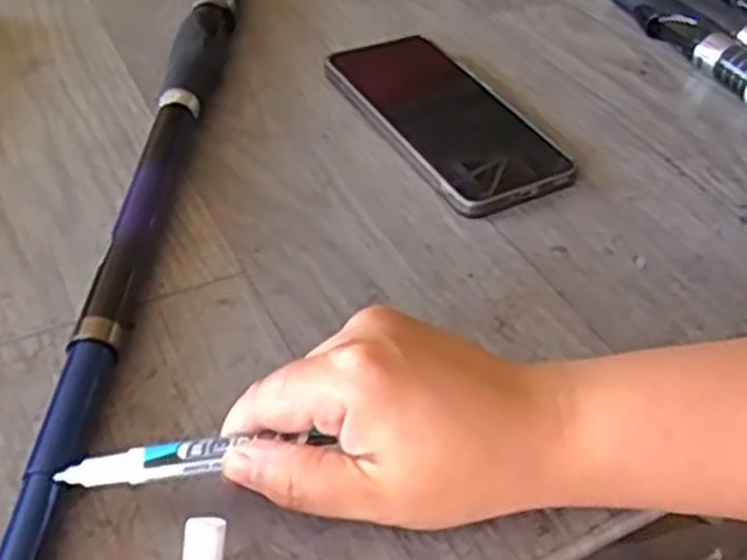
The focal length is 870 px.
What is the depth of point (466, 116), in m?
0.492
